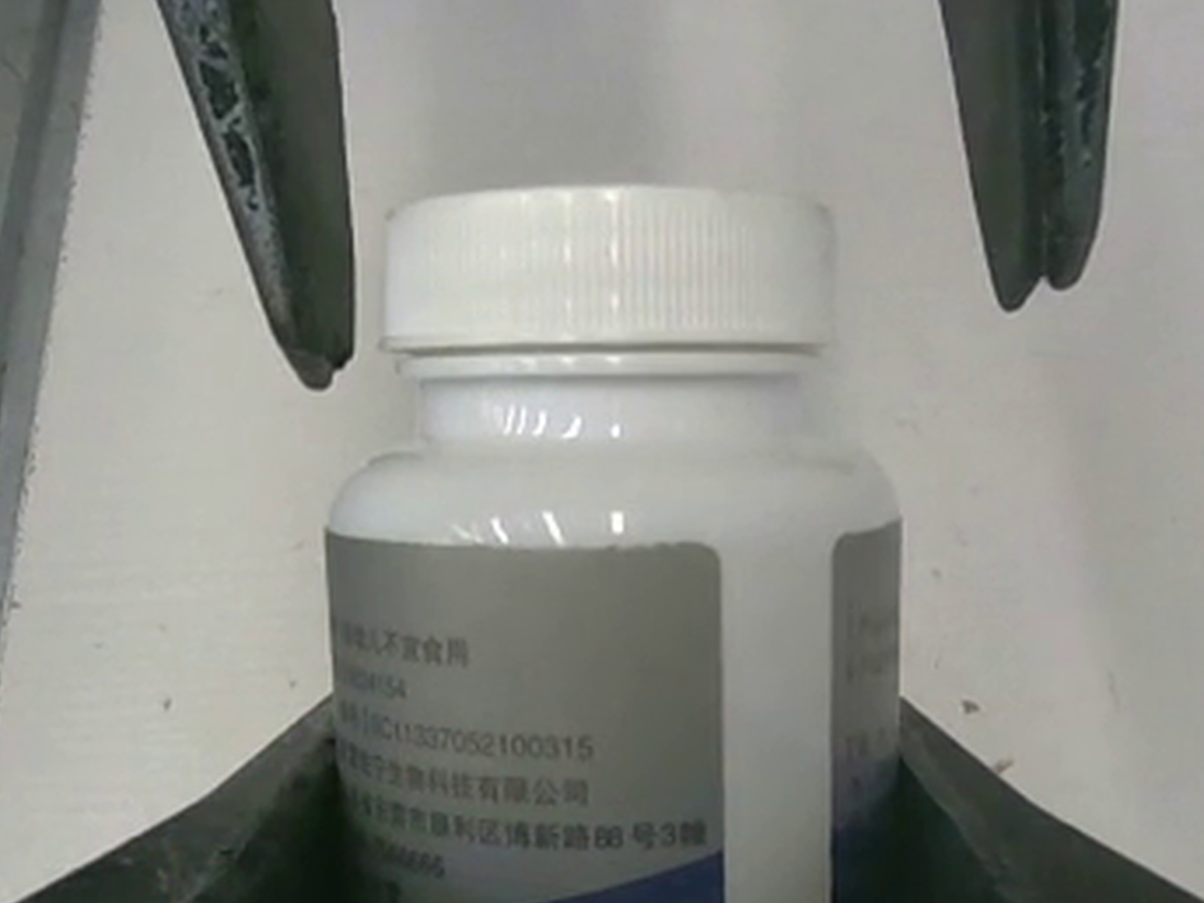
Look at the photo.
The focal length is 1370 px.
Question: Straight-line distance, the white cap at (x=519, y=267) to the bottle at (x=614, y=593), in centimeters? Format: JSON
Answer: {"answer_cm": 2.5}

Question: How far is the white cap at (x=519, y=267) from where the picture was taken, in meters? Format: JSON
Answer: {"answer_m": 0.102}

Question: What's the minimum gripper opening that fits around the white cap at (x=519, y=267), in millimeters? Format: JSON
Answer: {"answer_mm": 12}

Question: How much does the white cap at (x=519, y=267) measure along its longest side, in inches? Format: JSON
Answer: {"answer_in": 1.4}

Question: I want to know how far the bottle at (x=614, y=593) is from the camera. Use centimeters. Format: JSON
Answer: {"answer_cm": 9.8}

